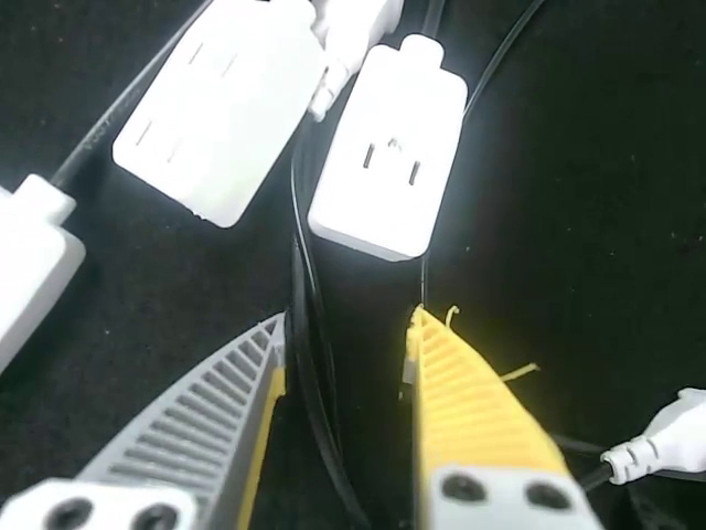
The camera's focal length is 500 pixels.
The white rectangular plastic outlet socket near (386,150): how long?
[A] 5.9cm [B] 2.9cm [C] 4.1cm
A
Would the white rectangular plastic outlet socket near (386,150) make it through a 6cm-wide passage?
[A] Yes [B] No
A
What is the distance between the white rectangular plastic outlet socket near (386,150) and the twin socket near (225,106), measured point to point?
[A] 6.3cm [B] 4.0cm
B
